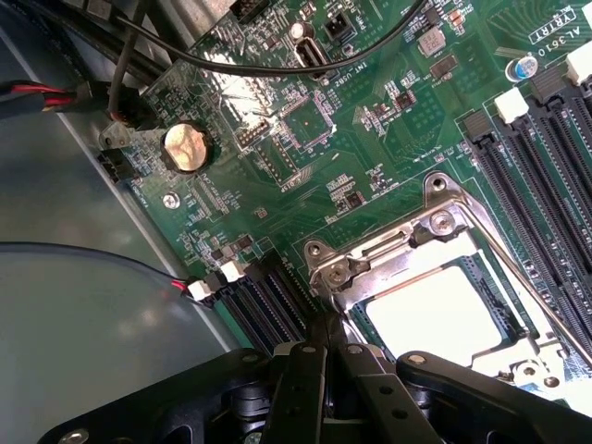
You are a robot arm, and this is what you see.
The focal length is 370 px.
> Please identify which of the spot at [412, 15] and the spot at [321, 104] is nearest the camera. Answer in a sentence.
Checking the spot at [412, 15] against the spot at [321, 104], the one with less depth is the spot at [412, 15].
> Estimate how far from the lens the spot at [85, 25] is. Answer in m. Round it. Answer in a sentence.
The depth of the spot at [85, 25] is 0.16 m.
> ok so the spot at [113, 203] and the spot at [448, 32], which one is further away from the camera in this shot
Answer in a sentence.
Of the spot at [113, 203] and the spot at [448, 32], the camera is farther from the spot at [113, 203].
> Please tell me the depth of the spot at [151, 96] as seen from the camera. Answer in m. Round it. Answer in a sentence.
In camera coordinates, the spot at [151, 96] has a depth of 0.16 m.
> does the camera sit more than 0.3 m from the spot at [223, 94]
No.
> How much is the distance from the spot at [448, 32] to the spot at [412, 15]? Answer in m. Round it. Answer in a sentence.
Measured point to point, the spot at [448, 32] and the spot at [412, 15] are 0.02 m apart.
